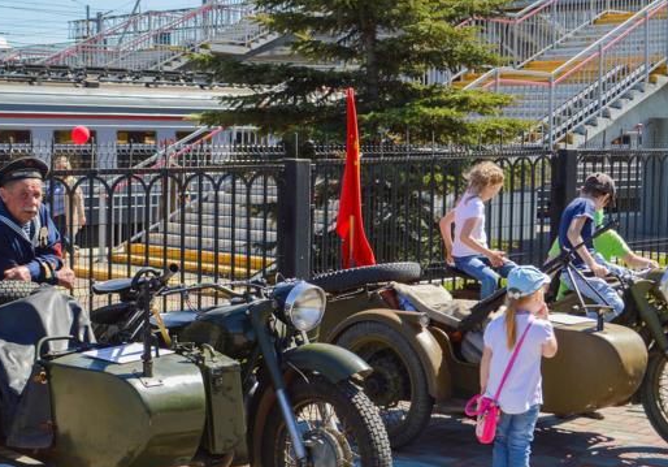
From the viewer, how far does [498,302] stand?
6888 mm

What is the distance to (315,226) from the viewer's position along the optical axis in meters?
10.1

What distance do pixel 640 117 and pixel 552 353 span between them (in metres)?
15.2

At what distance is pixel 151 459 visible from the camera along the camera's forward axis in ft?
16.5

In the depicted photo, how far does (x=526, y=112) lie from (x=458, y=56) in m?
6.08

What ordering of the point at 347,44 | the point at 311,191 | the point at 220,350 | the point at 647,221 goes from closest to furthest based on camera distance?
1. the point at 220,350
2. the point at 311,191
3. the point at 647,221
4. the point at 347,44

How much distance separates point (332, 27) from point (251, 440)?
9.44 metres

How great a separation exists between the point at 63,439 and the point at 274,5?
976 centimetres

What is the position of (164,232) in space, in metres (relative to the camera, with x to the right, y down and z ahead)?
(-1.19, -0.01, 8.57)

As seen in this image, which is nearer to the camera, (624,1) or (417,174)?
(417,174)

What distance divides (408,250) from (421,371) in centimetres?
350

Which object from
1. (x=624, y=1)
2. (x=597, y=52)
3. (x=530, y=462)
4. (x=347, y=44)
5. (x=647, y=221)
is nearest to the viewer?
(x=530, y=462)

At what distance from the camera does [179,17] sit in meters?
33.7

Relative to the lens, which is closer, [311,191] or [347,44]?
[311,191]

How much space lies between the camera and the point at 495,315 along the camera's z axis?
6.85m

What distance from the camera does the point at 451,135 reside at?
13.6m

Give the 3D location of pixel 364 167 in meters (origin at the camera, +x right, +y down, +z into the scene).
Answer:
(0.23, -0.51, 9.40)

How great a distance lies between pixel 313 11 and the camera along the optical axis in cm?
1393

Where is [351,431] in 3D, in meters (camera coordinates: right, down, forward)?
(0.07, 0.82, 5.10)

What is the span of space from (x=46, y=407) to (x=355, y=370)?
1.35m

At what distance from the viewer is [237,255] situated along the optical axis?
379 inches

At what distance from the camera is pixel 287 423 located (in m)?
5.14
